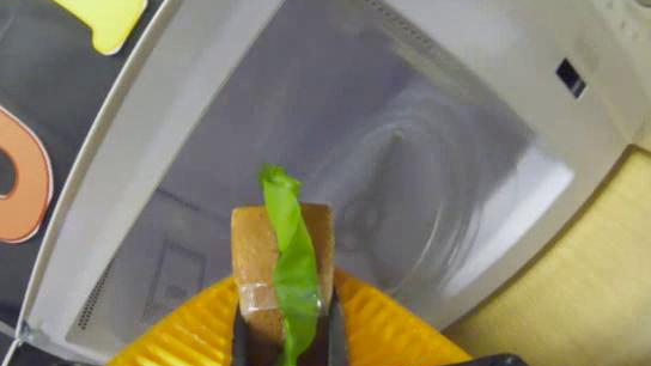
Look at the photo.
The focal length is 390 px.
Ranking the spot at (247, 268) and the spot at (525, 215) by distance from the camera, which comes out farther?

spot at (525, 215)

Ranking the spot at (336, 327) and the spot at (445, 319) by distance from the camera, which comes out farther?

spot at (445, 319)

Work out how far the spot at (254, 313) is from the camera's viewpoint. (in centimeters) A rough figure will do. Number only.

11

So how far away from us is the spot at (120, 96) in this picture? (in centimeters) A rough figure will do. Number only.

10

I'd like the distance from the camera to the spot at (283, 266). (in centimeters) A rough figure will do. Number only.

11

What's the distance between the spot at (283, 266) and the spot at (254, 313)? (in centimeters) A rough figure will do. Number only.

2

